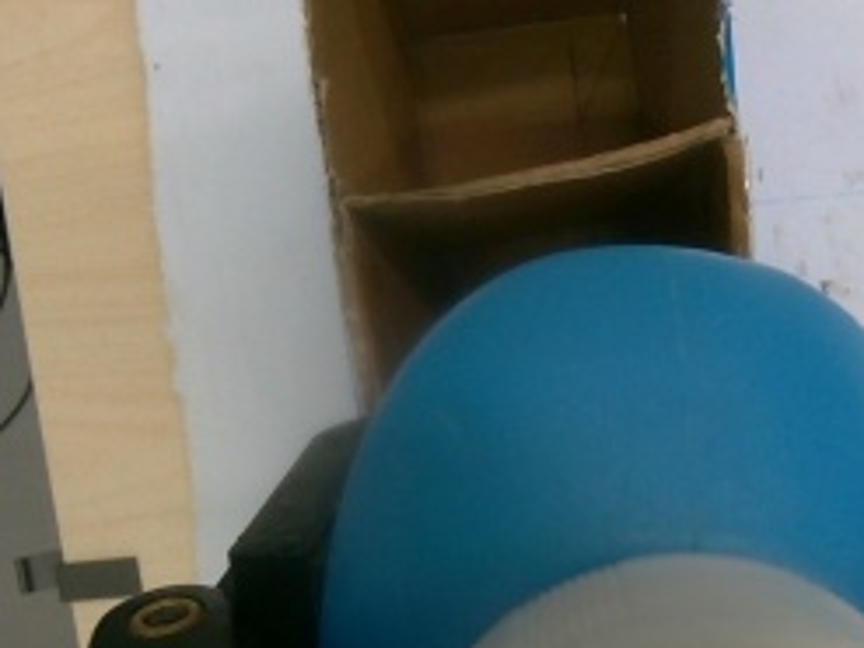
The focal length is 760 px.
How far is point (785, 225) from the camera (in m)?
0.33
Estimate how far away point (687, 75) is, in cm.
21.7
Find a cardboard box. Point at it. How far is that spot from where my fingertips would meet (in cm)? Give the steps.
Where the fingertips would meet: pixel (582, 473), depth ≈ 11.4 cm
Cardboard box: pixel (529, 138), depth ≈ 32.8 cm
Ahead = object depth - fingertip depth = 32.8 - 11.4 = 21.4 cm
Right of the fingertips ≈ -0.4 cm
Down from the fingertips ≈ -13.0 cm
Total distance = √(ahead² + right² + down²) = √(21.4² + (-0.4)² + (-13.0)²) = 25.0 cm
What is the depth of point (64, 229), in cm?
37.4
